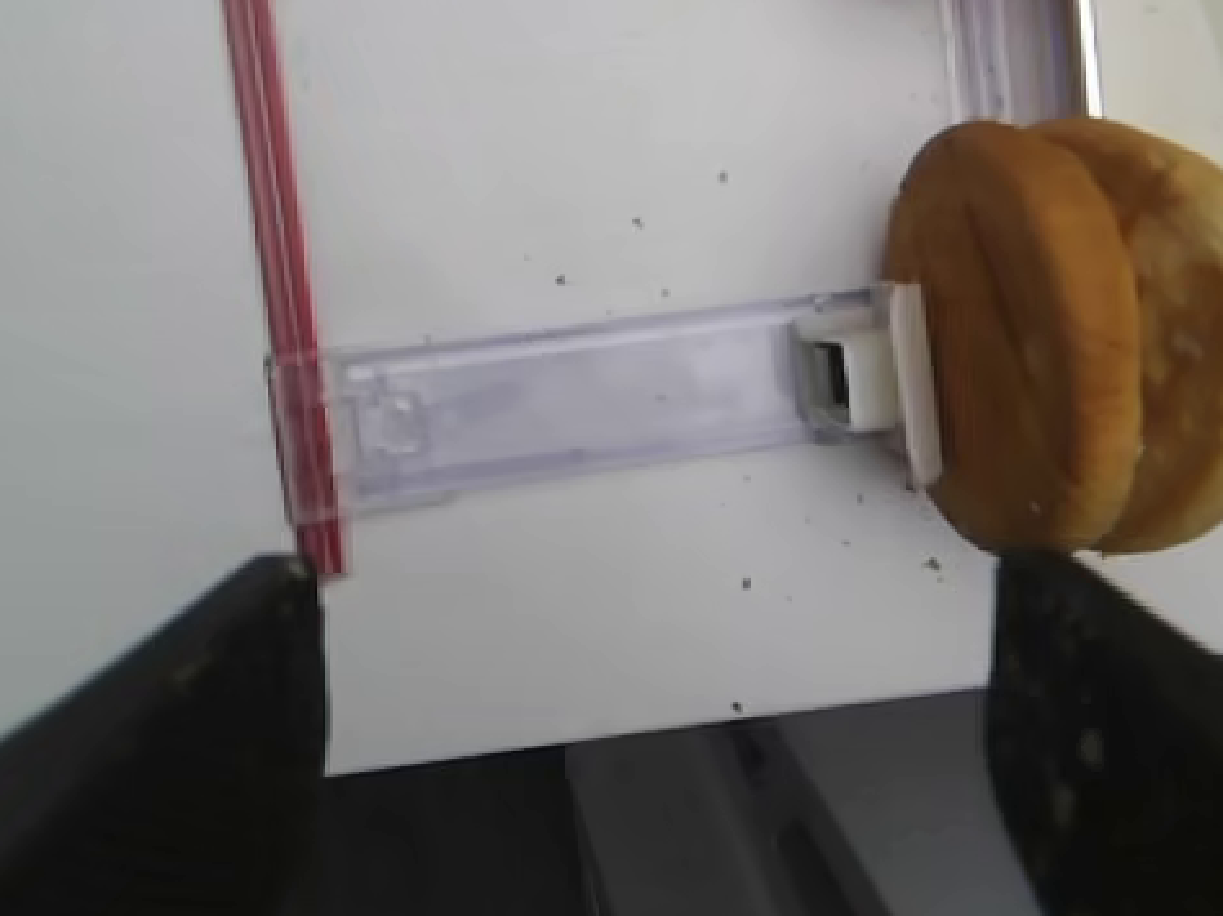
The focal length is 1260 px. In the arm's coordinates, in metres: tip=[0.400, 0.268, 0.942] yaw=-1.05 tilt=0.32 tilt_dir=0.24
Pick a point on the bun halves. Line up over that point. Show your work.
Bun halves: pixel (1097, 367)
Where the gripper would land: (579, 416)
Gap right in the picture ≈ 0.083 m
Gap up in the picture ≈ 0.018 m
Picture right, in the arm's axes = (cos(yaw), sin(yaw)) = (cos(-1.05), sin(-1.05)) = (0.498, -0.867)
Picture up, in the arm's axes = (-sin(yaw), cos(yaw)) = (0.867, 0.498)
Move = gap right × picture right + gap up × picture up = 0.083 × (0.498, -0.867) + 0.018 × (0.867, 0.498) = (0.057, -0.063) m
New position = tip + move = (0.400, 0.268) + (0.057, -0.063) = (0.457, 0.205) m
Distance to move = √(0.057² + (-0.063)²) = 0.085 m
Already lined up (within 0.02 m)? 0.085 ≥ 0.02, so no
